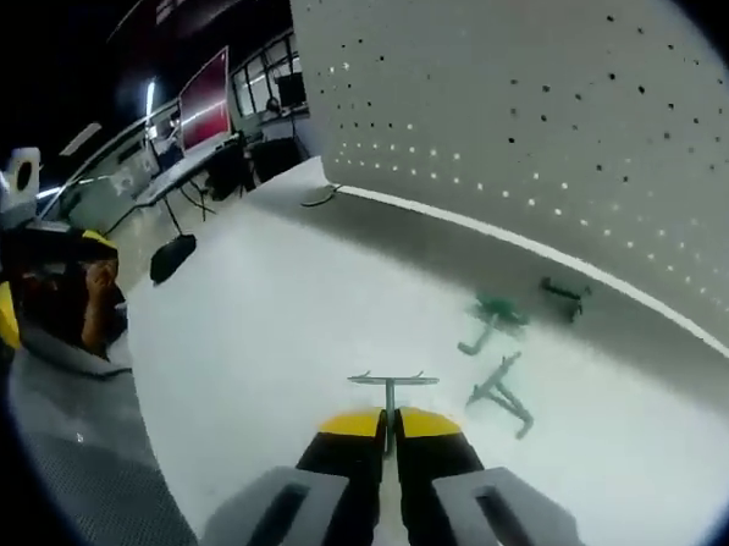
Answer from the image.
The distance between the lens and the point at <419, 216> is 28.5 centimetres.
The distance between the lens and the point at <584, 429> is 9.2 centimetres.
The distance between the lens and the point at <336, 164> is 34.2 centimetres.
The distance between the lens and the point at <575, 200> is 15.4 centimetres.
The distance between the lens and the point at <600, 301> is 15.2 centimetres.
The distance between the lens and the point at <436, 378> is 14.7 centimetres.
